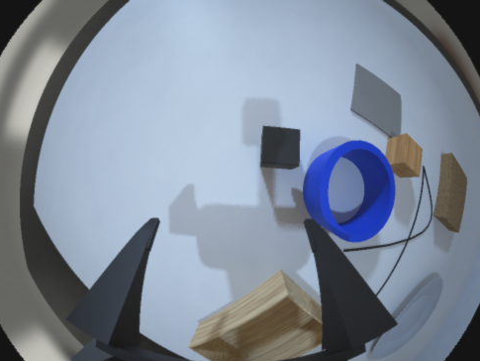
**Question:** Would lining up on the block near (404, 156) mean heading right?
**Answer:** Yes

**Question:** Along the approach axis, how far is the cube near (280, 148) ahead of the jaws? Tell me briefly.
**Answer:** About 6.1 centimetres.

**Question:** fingertips to the block near (404, 156), forward component along the gripper's pointing direction only? Tell me briefly.
**Answer:** About 4.7 centimetres, forward only.

**Question:** How much left-right adjustment before the fingers are lined up with the cube near (280, 148)? Tell me briefly.
**Answer:** Close to 4.2 centimetres right.

